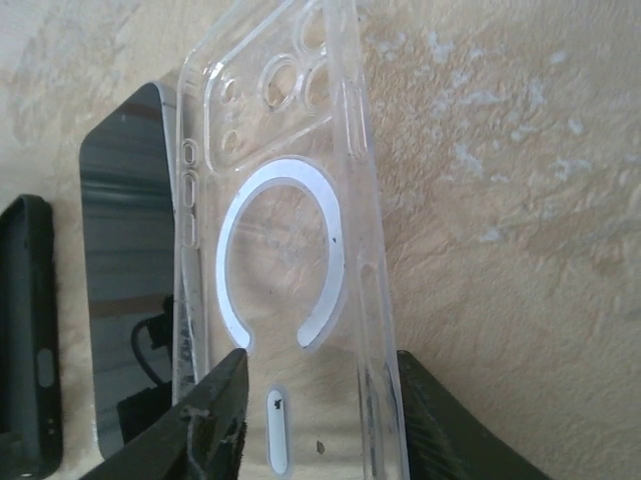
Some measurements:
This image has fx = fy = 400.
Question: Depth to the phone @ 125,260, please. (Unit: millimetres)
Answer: The camera is 163mm from the phone @ 125,260.

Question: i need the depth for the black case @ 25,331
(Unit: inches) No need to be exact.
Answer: Looks like 9in.

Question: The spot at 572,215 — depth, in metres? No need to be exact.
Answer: Maybe 0.08m.

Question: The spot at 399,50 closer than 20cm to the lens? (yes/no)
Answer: Yes.

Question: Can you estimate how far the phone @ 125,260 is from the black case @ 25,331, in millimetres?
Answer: Approximately 107mm.

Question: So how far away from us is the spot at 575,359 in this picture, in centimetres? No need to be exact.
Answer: It's roughly 8cm from the lens.

